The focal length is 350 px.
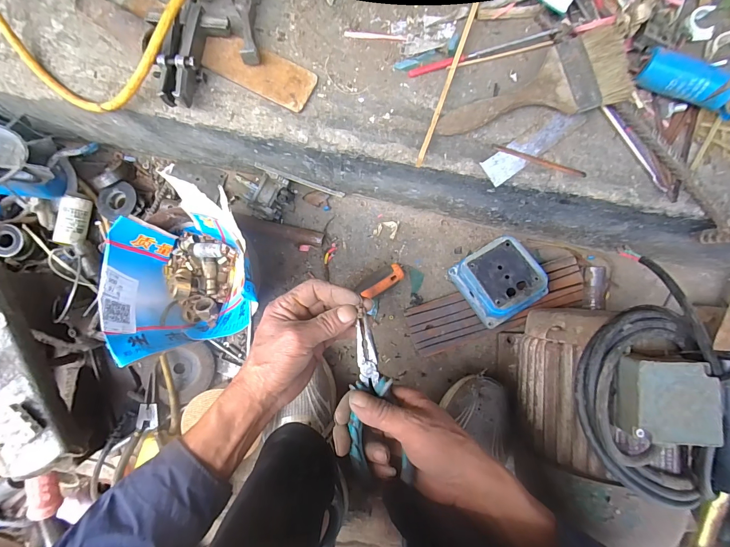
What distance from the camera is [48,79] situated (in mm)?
367

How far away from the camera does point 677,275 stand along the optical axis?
0.549m

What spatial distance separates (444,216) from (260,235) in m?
0.280

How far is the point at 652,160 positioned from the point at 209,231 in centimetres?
53.8

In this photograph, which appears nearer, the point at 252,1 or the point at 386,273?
the point at 252,1

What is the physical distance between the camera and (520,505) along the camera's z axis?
0.284 m

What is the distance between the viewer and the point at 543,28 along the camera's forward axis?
35.8 centimetres

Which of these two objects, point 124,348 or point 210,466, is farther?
point 124,348

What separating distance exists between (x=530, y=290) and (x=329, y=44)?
0.383m

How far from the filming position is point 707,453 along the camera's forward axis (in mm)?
323

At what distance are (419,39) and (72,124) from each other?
0.462m

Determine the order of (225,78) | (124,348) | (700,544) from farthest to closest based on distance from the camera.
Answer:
(700,544)
(124,348)
(225,78)

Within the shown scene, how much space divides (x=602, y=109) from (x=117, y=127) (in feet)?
1.867

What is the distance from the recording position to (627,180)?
1.176ft

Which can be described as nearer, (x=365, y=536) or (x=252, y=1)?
(x=252, y=1)

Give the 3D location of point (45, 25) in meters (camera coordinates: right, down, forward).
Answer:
(-0.341, -0.265, 0.368)

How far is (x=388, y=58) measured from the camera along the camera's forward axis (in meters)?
0.363

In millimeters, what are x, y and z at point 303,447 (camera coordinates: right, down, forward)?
(-61, 171, 340)

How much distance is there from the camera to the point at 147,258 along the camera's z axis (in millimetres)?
490

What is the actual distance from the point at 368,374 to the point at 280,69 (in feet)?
1.063

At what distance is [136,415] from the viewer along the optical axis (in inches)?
18.92

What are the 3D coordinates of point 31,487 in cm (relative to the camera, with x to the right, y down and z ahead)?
(-48.7, 31.4, 50.5)

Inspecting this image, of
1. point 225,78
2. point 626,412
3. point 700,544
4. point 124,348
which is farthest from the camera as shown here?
point 700,544
